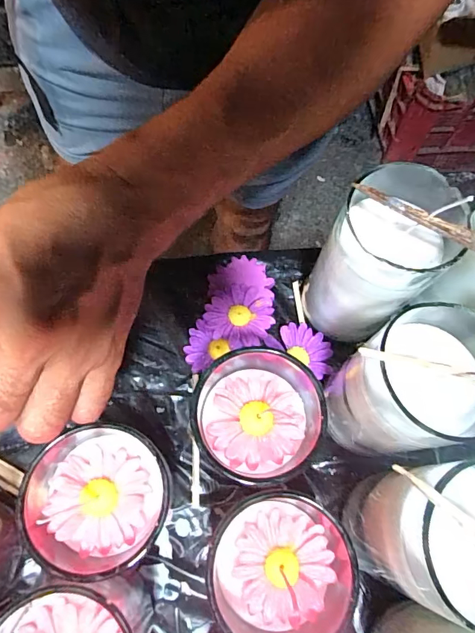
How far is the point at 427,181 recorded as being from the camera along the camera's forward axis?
24.1 centimetres

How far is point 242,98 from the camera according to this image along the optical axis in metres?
0.233

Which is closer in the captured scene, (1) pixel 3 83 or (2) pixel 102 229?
(2) pixel 102 229

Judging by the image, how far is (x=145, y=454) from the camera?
24.1cm

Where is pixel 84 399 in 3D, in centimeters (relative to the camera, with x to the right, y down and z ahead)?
(-7.7, 4.2, 22.2)

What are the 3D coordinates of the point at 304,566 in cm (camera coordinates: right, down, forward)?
(3.5, 13.0, 22.8)

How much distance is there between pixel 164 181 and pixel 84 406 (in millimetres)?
122

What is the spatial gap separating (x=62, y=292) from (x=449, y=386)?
206 millimetres

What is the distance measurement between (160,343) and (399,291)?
7.01 inches

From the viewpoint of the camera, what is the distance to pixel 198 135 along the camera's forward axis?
228 mm

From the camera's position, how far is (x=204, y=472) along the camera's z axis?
0.307 meters

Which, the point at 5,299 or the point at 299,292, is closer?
the point at 5,299

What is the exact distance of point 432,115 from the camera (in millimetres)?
1111

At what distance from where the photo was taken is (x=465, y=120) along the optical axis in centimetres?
108.5

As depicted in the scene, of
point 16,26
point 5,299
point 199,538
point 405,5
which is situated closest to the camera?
point 5,299

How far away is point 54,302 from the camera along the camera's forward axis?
190 millimetres

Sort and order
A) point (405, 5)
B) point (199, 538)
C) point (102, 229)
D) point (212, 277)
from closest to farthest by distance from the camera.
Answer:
point (102, 229) → point (405, 5) → point (199, 538) → point (212, 277)

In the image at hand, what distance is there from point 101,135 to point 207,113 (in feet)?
1.281

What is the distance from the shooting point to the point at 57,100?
51.9 centimetres

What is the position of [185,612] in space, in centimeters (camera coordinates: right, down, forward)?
(-3.3, 18.7, 27.7)

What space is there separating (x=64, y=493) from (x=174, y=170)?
179 mm

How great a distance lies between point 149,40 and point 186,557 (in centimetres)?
42.2
